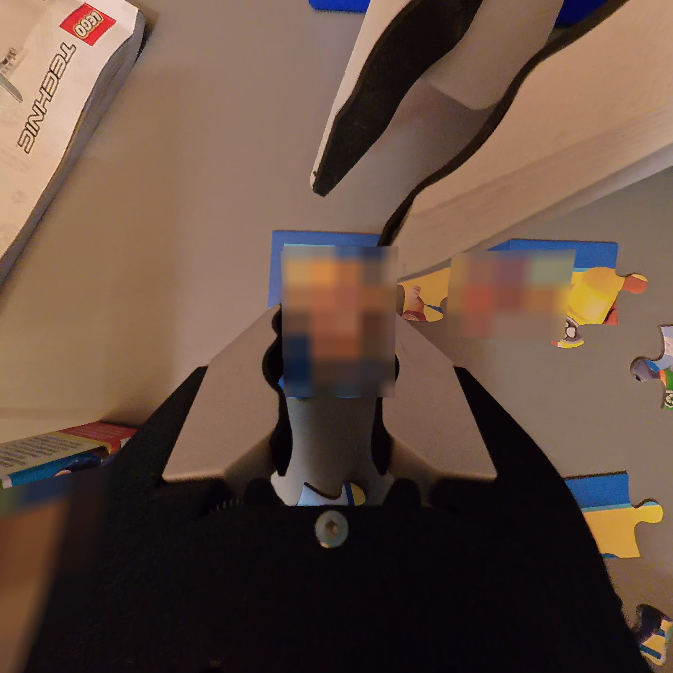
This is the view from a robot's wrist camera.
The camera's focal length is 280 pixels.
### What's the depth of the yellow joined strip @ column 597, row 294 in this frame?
15.2 cm

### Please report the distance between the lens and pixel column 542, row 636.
3.9 cm

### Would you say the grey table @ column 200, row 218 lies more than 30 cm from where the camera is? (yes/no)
No

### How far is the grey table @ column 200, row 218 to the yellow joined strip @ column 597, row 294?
22.0 cm

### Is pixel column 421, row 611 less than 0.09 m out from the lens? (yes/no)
Yes

